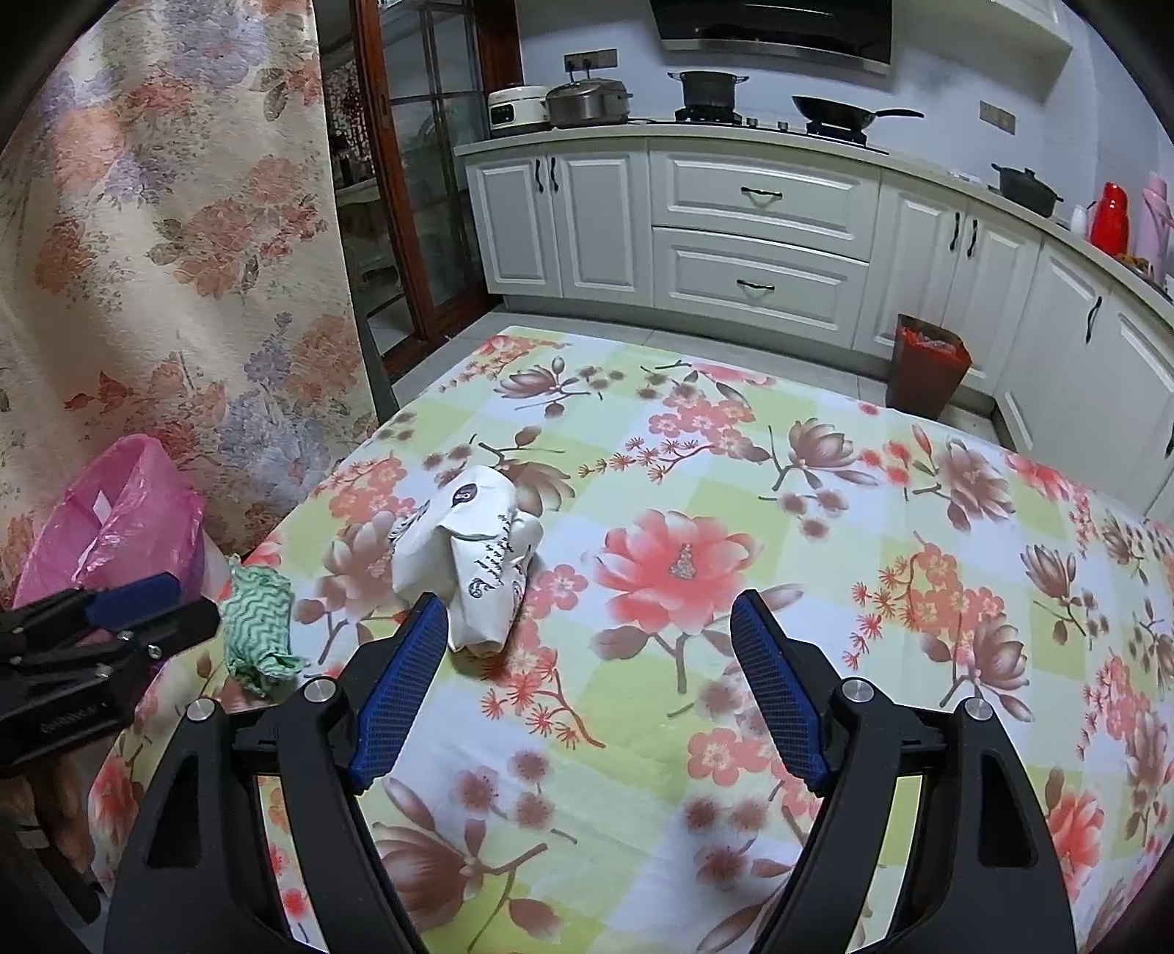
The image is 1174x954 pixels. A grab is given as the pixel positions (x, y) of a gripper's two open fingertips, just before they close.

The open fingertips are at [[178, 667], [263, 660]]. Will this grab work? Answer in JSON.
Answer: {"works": false, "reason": "finger_hits_object"}

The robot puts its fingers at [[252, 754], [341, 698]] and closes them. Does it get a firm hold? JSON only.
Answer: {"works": false, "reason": "misses"}

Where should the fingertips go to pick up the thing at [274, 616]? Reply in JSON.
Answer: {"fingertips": [[223, 663], [325, 618]]}

